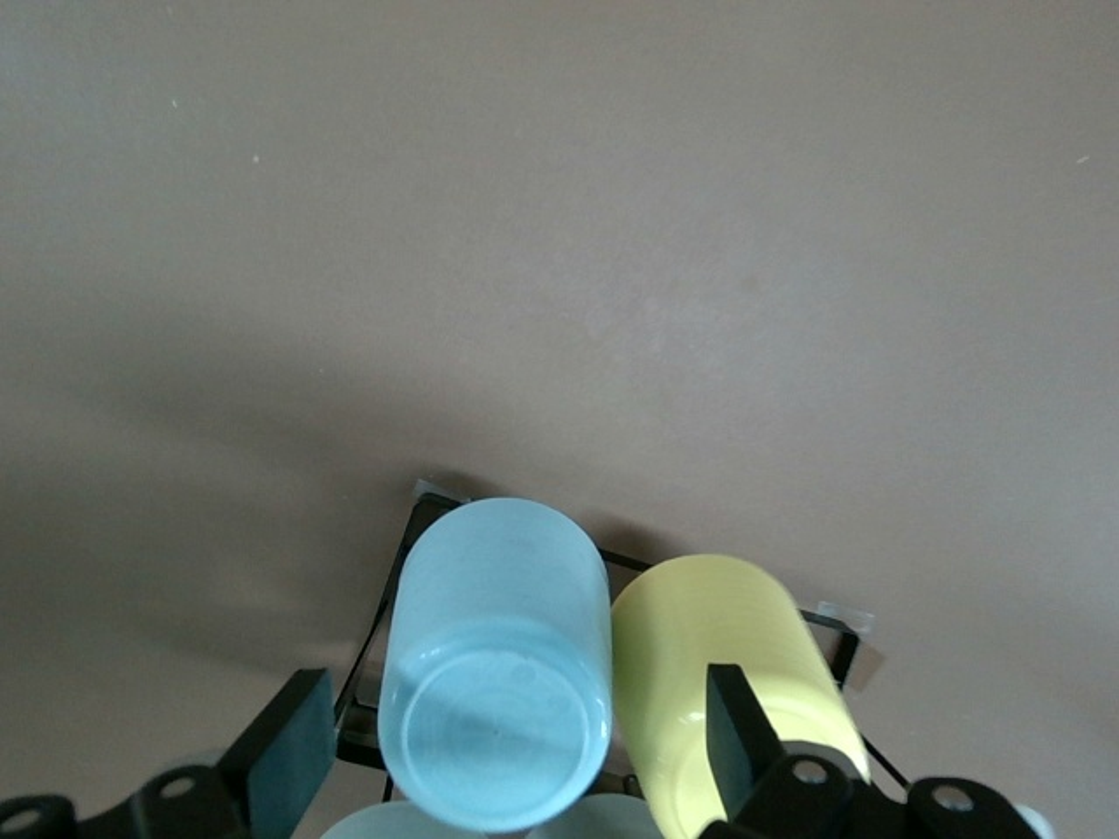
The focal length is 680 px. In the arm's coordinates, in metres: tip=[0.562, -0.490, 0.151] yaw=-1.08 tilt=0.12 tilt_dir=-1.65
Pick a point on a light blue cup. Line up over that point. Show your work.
Light blue cup: at (495, 689)
Spot straight below the gripper: (522, 683)
Offset right in the image ≈ -0.006 m
Offset up in the image ≈ -0.001 m
Image right, in the arm's axes = (cos(yaw), sin(yaw)) = (cos(-1.08), sin(-1.08)) = (0.471, -0.882)
Image up, in the arm's axes = (-sin(yaw), cos(yaw)) = (0.882, 0.471)
Move = offset right × image right + offset up × image up = -0.006 × (0.471, -0.882) + (-0.001) × (0.882, 0.471) = (-0.004, 0.005) m
Target = tip + move = (0.562, -0.490) + (-0.004, 0.005) = (0.558, -0.485) m
Length of the move = √((-0.004)² + 0.005²) = 0.006 m
Lined up to begin with (within 0.02 m)? 0.006 < 0.02, so yes
